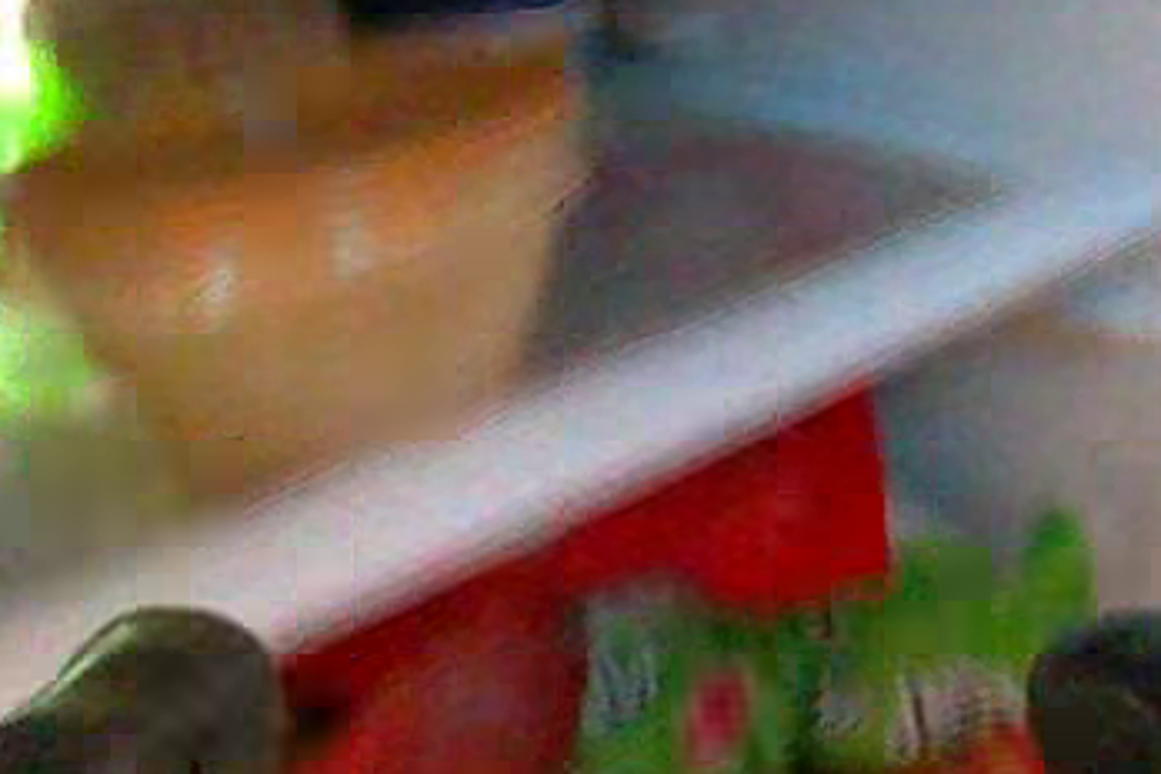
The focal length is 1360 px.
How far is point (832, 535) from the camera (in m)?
0.35
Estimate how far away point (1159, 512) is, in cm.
40.1
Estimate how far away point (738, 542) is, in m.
0.34
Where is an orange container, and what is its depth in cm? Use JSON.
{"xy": [308, 265], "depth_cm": 23.8}
